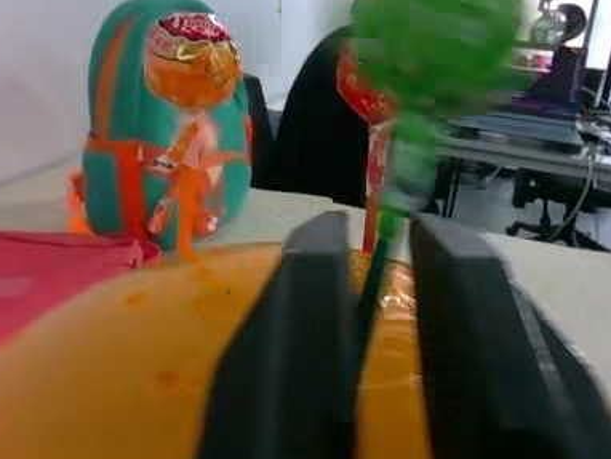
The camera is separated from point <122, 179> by 0.563 m.
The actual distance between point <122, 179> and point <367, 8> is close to 0.491 m.
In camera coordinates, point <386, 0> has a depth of 0.102 m.
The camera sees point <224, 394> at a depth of 0.066 m.
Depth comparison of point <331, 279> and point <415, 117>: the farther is point <415, 117>.
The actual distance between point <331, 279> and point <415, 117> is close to 0.041 m.
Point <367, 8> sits 0.103 m from the camera.
